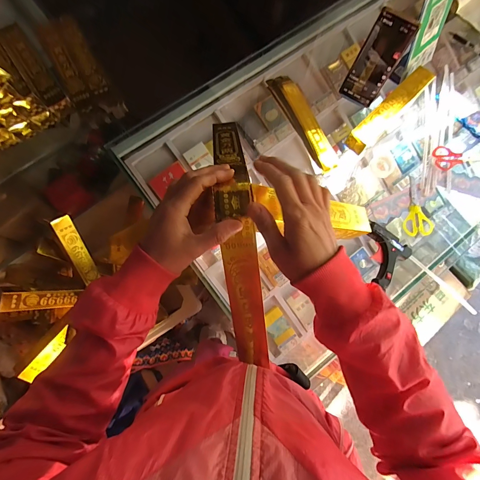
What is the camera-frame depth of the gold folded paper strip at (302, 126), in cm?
60.5
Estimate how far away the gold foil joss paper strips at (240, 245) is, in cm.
37.9
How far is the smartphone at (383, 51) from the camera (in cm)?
55.8
